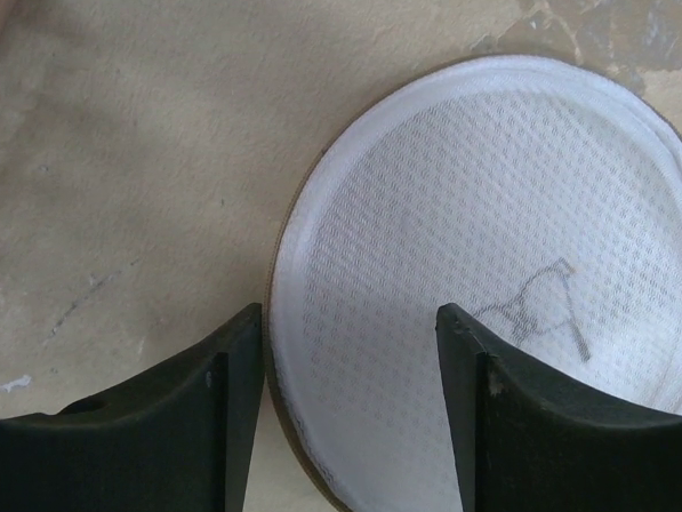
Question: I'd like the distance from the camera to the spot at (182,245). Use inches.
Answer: Roughly 5.7 in

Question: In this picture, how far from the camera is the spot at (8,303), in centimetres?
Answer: Roughly 13.5 cm

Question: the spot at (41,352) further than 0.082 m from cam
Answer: Yes

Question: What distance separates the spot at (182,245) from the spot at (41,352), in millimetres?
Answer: Roughly 49 mm

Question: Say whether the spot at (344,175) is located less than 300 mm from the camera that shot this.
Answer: Yes

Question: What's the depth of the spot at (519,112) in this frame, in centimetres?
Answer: Roughly 15.6 cm

